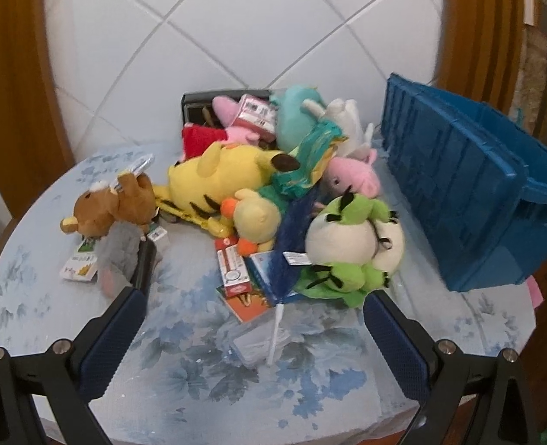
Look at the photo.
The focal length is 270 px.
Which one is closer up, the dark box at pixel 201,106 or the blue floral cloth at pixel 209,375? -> The blue floral cloth, I think.
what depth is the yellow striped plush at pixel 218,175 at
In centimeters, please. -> It's 47.4 cm away.
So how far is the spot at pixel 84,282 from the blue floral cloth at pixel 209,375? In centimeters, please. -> They're about 29.7 cm apart.
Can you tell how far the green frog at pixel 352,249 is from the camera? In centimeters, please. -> 34.9 cm or so.
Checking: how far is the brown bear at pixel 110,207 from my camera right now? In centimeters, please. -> That's 40.6 cm.
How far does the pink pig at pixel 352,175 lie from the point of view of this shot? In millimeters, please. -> Maybe 424 mm.
